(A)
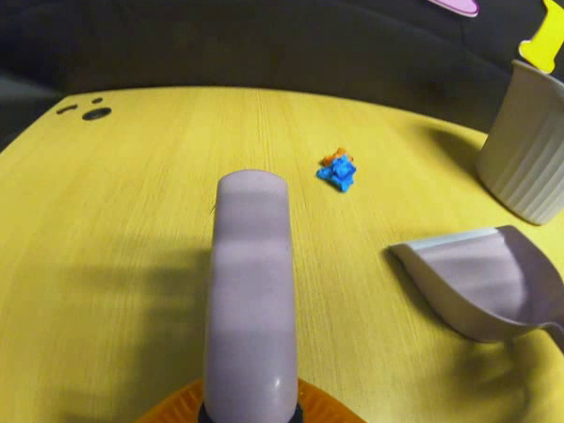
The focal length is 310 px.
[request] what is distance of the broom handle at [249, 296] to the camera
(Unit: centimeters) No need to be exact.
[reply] Roughly 11 cm.
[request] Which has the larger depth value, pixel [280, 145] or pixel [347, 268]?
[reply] Pixel [280, 145].
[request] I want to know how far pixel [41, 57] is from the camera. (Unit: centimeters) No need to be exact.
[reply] Roughly 39 cm.
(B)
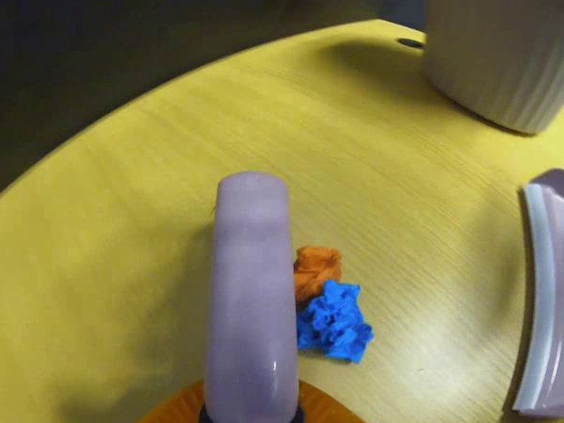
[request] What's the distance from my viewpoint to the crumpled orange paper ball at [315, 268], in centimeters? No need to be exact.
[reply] Roughly 16 cm.
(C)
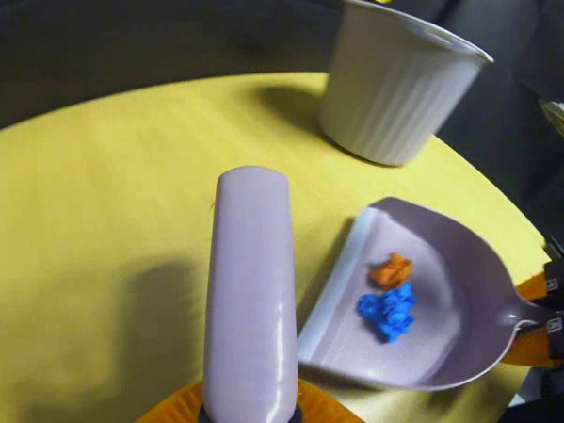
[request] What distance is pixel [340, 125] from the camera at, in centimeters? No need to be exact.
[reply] Roughly 39 cm.
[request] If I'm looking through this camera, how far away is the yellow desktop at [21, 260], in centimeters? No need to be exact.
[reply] Roughly 19 cm.
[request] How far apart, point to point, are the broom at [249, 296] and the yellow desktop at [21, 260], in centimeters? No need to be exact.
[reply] Roughly 23 cm.
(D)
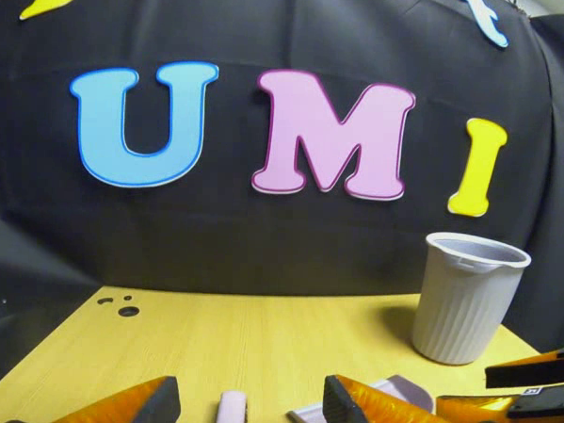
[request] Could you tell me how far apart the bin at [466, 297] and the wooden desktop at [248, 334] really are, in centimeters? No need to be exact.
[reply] Roughly 39 cm.
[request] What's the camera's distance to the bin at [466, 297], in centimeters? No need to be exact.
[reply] Roughly 40 cm.
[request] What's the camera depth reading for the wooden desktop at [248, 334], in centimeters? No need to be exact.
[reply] Roughly 50 cm.
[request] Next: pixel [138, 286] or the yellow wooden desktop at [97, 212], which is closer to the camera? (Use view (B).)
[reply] Pixel [138, 286].
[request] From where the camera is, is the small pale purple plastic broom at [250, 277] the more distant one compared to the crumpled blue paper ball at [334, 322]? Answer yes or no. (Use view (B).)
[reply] No.
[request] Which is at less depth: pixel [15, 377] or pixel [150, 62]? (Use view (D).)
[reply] Pixel [15, 377].
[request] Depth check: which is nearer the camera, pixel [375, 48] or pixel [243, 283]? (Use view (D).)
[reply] Pixel [375, 48].
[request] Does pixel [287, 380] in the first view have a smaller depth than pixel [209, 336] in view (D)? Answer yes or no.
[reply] Yes.
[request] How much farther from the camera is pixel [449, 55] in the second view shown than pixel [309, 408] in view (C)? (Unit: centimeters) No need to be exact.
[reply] 16 cm.
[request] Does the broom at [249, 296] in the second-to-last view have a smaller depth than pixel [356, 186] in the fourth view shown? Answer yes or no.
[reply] Yes.
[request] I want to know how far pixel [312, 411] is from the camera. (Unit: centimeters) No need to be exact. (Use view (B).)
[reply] Roughly 9 cm.
